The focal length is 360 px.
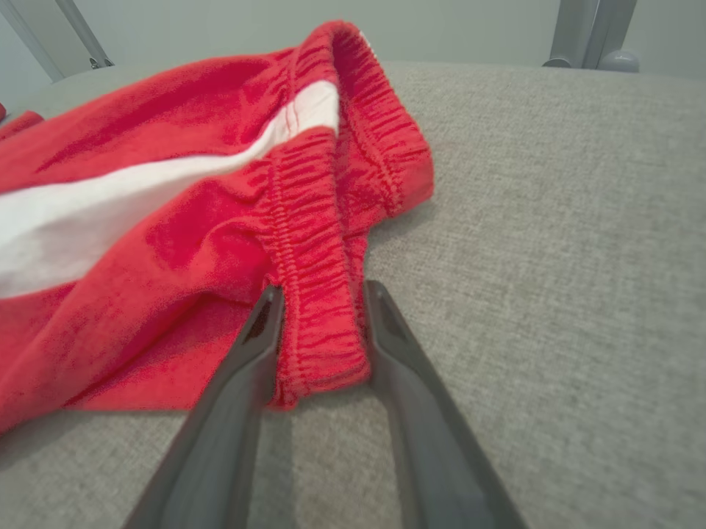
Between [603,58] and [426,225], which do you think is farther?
[603,58]

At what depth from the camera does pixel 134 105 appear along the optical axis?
0.107 metres

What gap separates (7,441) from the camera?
0.307ft

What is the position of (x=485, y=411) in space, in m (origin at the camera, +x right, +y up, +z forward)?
(0.029, -0.032, 0.083)

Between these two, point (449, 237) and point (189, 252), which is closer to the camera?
point (189, 252)

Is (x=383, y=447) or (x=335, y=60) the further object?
(x=335, y=60)

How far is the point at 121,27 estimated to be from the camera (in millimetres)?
720

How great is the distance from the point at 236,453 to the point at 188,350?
4.5 cm

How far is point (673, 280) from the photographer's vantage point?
9.7cm

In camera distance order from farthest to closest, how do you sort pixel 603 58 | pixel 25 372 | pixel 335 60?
pixel 603 58, pixel 335 60, pixel 25 372

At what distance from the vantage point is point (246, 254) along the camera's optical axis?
0.305 ft

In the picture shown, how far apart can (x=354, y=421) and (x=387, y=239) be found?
0.057 m

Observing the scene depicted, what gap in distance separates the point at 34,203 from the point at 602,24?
0.528m

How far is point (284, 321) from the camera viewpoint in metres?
0.085

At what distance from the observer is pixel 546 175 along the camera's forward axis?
0.129 m

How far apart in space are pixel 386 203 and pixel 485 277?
3.5cm

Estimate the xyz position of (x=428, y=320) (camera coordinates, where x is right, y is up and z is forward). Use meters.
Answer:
(0.020, -0.015, 0.098)

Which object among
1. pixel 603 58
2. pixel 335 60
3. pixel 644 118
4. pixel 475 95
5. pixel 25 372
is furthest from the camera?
pixel 603 58

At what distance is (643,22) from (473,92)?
0.359 m

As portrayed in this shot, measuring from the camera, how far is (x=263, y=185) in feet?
0.310

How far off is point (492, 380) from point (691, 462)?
0.037 metres

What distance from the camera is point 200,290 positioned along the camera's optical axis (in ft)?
0.293

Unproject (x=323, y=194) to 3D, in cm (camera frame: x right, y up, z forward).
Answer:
(-0.7, 1.8, 9.1)
